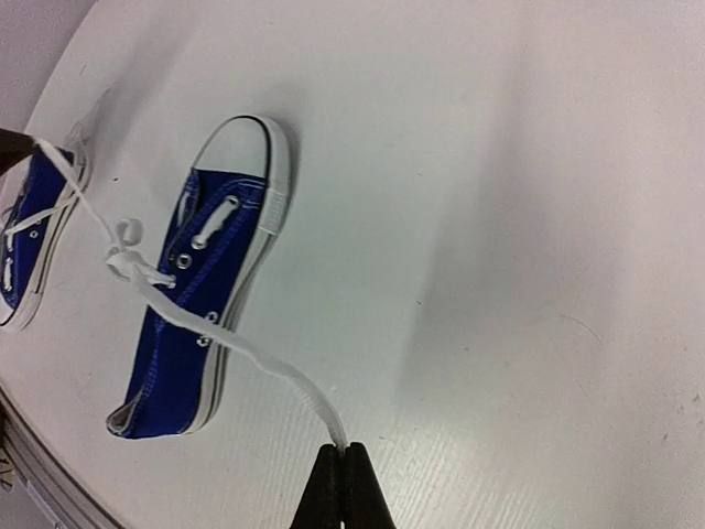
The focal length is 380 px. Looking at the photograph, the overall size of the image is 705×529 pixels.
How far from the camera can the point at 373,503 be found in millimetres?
66

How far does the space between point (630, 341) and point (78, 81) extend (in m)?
0.735

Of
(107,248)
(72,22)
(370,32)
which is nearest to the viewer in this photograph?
(370,32)

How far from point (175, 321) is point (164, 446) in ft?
0.470

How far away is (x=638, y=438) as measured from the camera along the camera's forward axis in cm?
17.3

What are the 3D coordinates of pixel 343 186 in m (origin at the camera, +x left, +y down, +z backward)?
(0.001, -0.056, -0.266)

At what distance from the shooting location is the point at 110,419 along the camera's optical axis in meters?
0.209

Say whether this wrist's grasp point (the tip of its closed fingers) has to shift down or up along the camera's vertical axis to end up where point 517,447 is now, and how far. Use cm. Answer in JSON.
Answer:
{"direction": "down", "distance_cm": 6.1}

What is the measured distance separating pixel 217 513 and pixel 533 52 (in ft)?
1.455

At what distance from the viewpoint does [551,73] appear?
231 millimetres

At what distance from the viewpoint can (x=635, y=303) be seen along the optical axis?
191mm

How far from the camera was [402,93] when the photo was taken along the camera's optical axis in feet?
0.872

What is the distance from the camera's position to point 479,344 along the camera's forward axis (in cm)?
21.9

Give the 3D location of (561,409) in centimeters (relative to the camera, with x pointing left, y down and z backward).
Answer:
(-13.2, 8.8, -19.5)

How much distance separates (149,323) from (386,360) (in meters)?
0.173

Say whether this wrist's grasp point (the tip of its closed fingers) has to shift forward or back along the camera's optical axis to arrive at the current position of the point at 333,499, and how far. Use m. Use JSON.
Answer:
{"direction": "back", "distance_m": 0.026}

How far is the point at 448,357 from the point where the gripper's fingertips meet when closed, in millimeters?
144

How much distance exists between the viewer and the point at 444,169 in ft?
0.806

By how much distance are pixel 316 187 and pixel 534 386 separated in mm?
200

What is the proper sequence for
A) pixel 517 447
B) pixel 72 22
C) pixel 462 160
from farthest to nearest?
pixel 72 22, pixel 462 160, pixel 517 447

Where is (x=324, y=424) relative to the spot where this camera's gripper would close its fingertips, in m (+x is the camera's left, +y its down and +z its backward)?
(0.016, 0.056, -0.146)

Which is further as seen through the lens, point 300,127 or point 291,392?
point 300,127

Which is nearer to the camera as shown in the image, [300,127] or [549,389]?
[549,389]

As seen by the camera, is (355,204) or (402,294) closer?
(402,294)

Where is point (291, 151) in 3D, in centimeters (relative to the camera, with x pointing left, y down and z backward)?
(4.2, -8.9, -28.6)

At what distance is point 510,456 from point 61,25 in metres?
0.929

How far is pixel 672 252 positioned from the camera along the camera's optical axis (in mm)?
186
